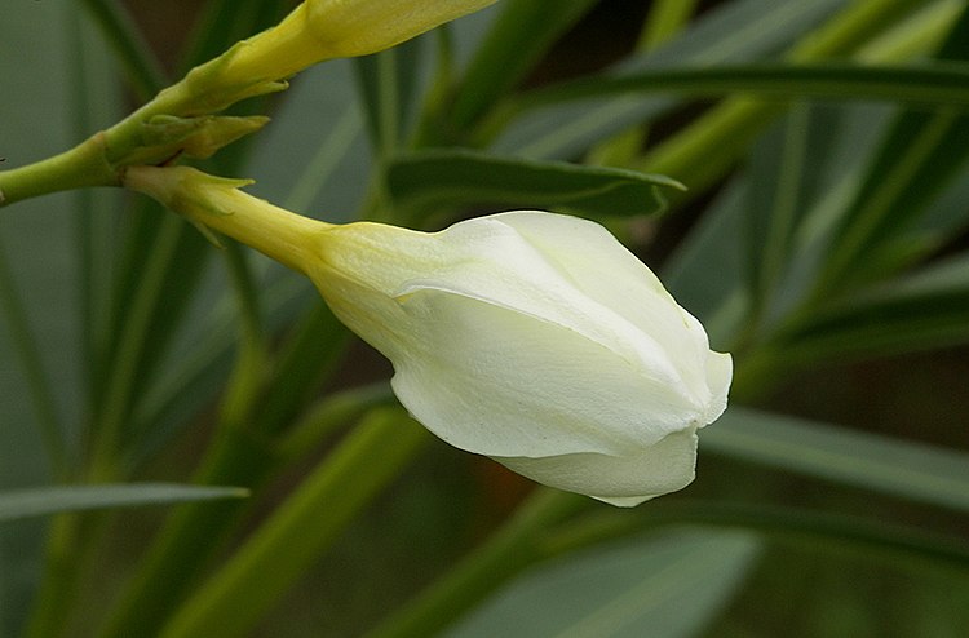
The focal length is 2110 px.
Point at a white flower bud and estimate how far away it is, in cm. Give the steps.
Location: (535, 348)
Opposite edges: (322, 243), (702, 425)
Span in pixels = sqrt((702 - 322)**2 + (425 - 243)**2) = 421 px
Actual span ~ 3.0 cm
Distance from the camera = focal length * actual span / span in pixels = 2110 * 3.0 / 421 = 15.0 cm
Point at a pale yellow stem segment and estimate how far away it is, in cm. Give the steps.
Location: (233, 213)
Opposite edges: (129, 169), (321, 249)
Span in pixels = sqrt((321 - 129)**2 + (249 - 169)**2) = 208 px
Actual span ~ 1.6 cm
Distance from the camera = focal length * actual span / span in pixels = 2110 * 1.6 / 208 = 16.2 cm
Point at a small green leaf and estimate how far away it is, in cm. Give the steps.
Location: (520, 185)
Opposite edges: (388, 177), (682, 187)
Span in pixels = sqrt((682 - 388)**2 + (187 - 177)**2) = 294 px
Actual span ~ 2.7 cm
Distance from the camera = focal length * actual span / span in pixels = 2110 * 2.7 / 294 = 19.4 cm
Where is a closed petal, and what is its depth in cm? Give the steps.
Location: (527, 384)
Opposite edges: (406, 353), (695, 425)
Span in pixels = sqrt((695 - 406)**2 + (425 - 353)**2) = 298 px
Actual span ~ 2.1 cm
Distance from the camera = focal length * actual span / span in pixels = 2110 * 2.1 / 298 = 14.9 cm
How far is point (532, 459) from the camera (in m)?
0.147
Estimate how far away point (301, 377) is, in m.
0.244
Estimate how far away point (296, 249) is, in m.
0.162
